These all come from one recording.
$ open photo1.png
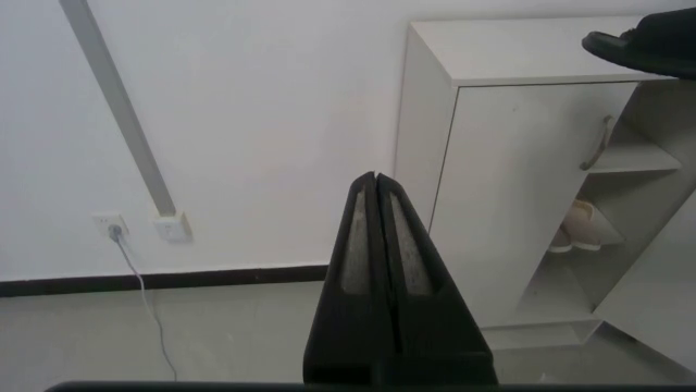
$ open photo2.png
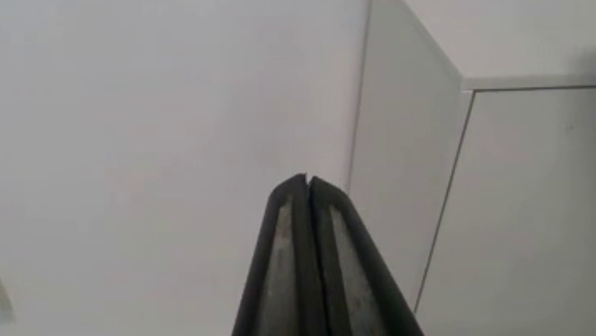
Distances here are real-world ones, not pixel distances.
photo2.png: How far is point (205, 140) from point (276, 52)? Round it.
0.16 m
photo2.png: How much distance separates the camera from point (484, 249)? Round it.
0.54 m
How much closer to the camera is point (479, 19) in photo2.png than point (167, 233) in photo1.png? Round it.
0.51 m
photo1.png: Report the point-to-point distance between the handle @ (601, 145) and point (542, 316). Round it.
0.62 m
